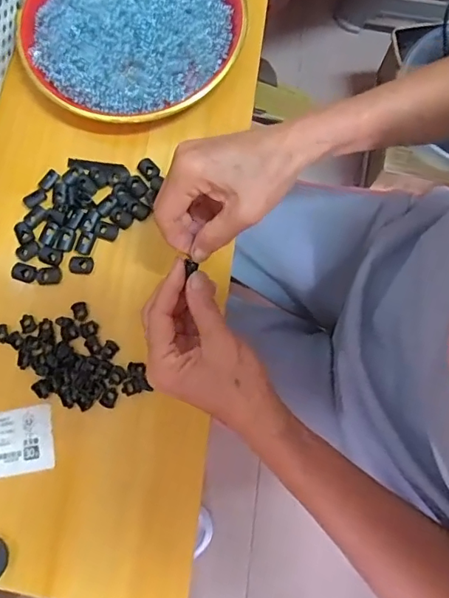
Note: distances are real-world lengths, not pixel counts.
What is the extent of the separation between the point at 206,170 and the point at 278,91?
29.15 inches

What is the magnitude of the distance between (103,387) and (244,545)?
0.640 meters

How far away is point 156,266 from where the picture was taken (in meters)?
0.437

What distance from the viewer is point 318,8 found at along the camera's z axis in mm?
965

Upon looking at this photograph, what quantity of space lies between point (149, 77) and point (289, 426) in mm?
330

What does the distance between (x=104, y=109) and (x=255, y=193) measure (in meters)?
0.212

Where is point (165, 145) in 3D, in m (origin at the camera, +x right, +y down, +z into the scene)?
(-0.059, -0.155, 0.455)

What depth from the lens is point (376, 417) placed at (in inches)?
15.51

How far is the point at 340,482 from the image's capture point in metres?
0.342

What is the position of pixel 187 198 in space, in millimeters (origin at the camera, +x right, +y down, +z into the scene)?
(-26, -71, 317)

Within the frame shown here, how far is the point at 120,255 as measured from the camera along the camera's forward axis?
43.6 centimetres

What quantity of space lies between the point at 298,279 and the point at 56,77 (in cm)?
31.4

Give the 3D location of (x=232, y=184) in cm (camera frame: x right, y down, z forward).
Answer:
(0.4, -7.8, 30.9)

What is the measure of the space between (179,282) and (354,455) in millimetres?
212

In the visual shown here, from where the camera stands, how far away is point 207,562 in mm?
930

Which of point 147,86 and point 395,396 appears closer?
point 395,396

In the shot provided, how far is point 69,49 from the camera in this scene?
433mm

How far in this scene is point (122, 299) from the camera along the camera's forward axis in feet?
1.423

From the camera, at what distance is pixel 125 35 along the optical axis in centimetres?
43.5
